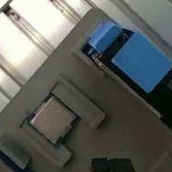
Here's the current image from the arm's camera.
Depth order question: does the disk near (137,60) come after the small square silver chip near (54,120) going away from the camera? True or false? false
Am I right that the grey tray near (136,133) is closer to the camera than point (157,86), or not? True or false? false
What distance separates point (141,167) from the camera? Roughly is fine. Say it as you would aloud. three hundred forty-one millimetres
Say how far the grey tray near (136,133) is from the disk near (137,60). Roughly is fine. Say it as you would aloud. one hundred sixty-eight millimetres
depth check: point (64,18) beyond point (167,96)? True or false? true
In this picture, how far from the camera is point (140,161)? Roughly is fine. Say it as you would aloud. three hundred forty millimetres
